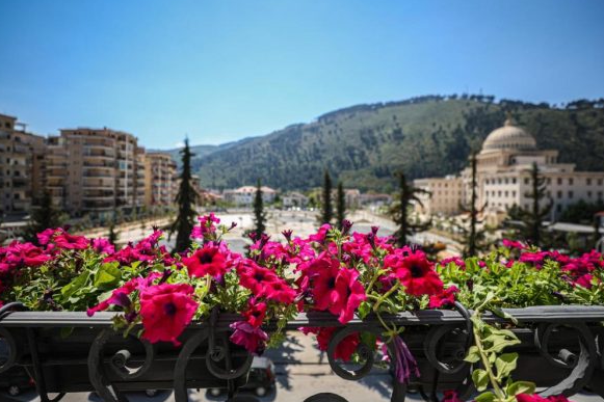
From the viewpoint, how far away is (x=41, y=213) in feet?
90.1

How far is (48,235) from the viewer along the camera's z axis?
215 cm

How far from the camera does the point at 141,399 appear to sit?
8.37 metres

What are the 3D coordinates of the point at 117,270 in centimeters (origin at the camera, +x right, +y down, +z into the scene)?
(-83, 32, 163)

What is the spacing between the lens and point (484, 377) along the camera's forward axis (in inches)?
49.2

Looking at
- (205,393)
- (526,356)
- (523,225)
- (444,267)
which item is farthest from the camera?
(523,225)

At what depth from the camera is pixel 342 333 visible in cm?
142

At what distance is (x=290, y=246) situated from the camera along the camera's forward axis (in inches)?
76.4

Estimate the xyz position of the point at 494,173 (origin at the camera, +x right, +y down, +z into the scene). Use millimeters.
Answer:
(38149, -5322, 72124)

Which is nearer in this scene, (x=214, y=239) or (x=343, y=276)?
(x=343, y=276)

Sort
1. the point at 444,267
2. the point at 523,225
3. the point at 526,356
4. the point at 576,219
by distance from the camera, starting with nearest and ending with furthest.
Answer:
the point at 526,356 → the point at 444,267 → the point at 523,225 → the point at 576,219

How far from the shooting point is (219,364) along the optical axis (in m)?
1.53

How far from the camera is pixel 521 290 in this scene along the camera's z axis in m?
1.86

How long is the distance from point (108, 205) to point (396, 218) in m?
64.5

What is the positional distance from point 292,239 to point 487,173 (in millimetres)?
84139

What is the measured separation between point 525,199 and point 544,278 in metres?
71.3

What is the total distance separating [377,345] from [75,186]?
78.3 metres

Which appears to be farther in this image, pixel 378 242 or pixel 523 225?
pixel 523 225

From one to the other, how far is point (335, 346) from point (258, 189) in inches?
1180

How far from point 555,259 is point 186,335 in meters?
2.63

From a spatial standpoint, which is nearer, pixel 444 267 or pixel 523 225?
pixel 444 267

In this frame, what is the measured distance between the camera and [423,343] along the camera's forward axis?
159cm

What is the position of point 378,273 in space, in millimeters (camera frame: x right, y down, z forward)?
(312, 296, 1470)
